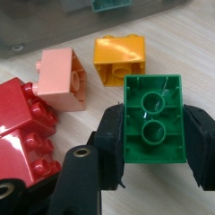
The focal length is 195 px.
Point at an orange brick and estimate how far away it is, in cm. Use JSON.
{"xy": [120, 58], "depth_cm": 11.8}
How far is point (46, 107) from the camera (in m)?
0.127
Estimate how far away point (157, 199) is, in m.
0.118
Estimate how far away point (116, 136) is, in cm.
7.2
